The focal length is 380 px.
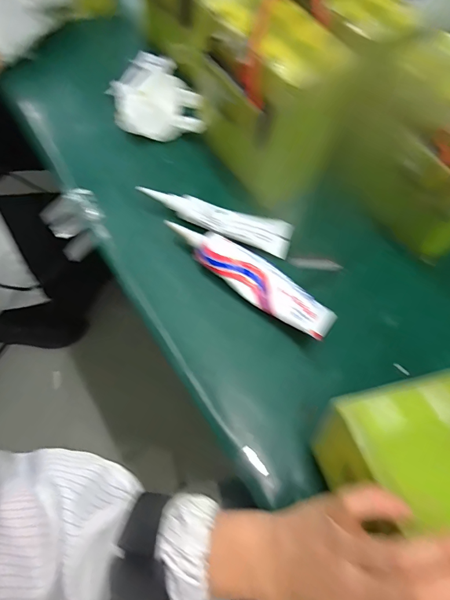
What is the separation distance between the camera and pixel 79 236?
399 mm

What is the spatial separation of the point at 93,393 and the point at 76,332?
189mm

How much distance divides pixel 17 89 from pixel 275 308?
17.17 inches

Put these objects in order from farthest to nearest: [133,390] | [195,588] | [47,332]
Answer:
[133,390]
[47,332]
[195,588]

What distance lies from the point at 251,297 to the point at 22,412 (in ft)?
3.09

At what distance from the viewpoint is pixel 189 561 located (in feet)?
0.77

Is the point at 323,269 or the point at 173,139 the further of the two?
the point at 173,139

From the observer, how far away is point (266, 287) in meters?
0.35

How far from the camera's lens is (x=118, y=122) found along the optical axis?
0.45 metres

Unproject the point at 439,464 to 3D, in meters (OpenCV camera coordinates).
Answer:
(0.127, 0.097, 0.230)

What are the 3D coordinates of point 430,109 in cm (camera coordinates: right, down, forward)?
(16.2, -15.0, 30.1)

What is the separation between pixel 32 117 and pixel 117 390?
2.734 feet

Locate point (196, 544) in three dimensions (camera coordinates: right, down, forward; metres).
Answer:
(-0.017, 0.151, 0.240)

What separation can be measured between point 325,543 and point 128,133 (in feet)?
1.49

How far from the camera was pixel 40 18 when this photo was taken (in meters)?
0.50

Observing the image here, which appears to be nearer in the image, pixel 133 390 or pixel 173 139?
pixel 173 139

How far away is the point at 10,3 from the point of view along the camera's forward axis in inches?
18.09

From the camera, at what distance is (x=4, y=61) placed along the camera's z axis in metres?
0.48

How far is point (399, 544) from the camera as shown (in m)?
0.19

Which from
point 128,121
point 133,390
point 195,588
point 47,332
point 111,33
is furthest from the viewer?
point 133,390

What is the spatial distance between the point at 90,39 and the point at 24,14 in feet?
0.33

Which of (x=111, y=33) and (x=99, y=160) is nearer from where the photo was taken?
(x=99, y=160)

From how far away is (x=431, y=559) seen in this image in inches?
7.31
